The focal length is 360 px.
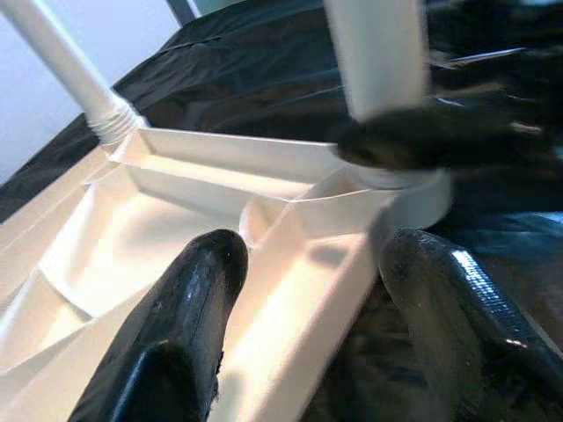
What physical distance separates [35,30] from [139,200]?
17.3 cm

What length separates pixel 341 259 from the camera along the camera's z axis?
166 millimetres

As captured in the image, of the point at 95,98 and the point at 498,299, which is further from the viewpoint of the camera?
the point at 95,98

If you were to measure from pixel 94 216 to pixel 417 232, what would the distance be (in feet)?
0.85

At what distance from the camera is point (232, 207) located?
0.22 m

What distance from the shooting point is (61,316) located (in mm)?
221

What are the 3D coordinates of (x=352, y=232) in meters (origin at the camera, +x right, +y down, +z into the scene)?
(0.032, 0.010, 0.171)

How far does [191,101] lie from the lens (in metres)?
0.40

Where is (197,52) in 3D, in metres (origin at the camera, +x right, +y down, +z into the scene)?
(-0.132, -0.239, 0.531)

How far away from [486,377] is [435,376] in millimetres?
14

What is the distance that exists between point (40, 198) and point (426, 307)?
1.075 feet

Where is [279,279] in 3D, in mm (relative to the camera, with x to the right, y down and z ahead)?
(-3, 33, 174)

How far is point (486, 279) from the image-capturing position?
7.0cm

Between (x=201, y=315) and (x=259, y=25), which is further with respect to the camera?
(x=259, y=25)

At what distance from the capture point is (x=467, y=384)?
0.209 feet

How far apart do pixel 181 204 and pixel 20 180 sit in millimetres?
350

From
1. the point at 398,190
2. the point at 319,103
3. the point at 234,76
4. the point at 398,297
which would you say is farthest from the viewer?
the point at 234,76

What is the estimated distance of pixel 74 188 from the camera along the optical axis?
1.015 ft

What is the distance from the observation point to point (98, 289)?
229 mm

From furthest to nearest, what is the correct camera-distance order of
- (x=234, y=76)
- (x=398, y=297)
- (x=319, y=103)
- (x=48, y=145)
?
(x=48, y=145)
(x=234, y=76)
(x=319, y=103)
(x=398, y=297)

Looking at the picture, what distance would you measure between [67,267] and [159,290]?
215 mm

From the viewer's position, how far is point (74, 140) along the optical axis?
0.49 meters

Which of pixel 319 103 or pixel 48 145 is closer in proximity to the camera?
pixel 319 103
